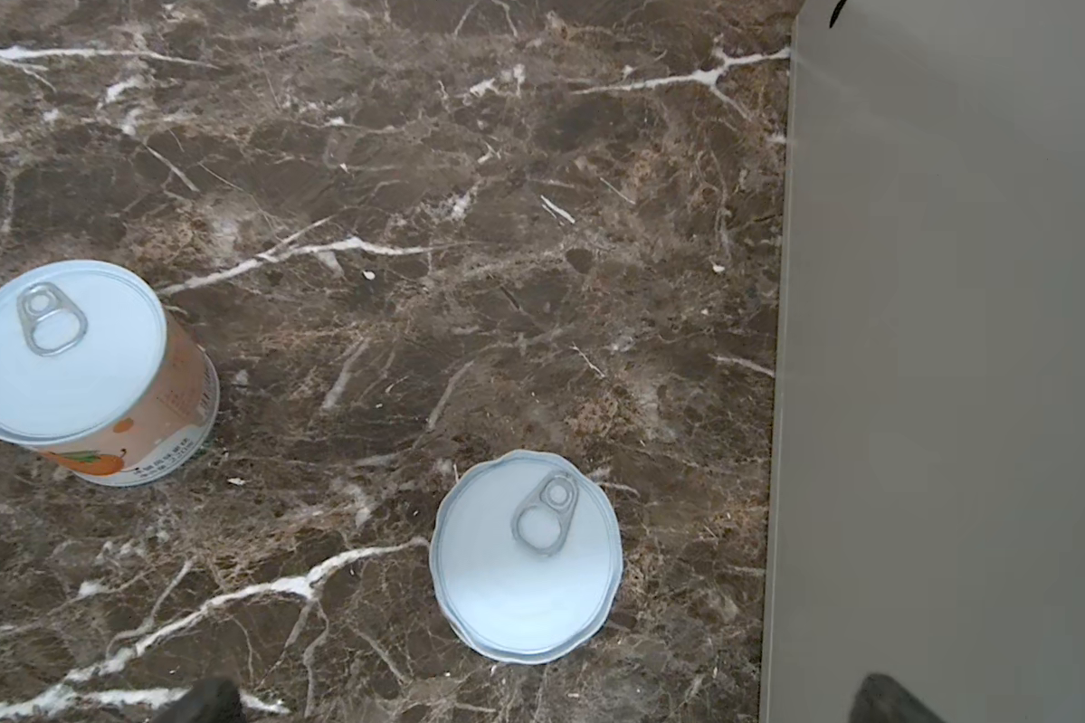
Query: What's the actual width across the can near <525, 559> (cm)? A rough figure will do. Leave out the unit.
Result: 7
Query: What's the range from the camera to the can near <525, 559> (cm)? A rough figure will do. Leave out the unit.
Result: 23
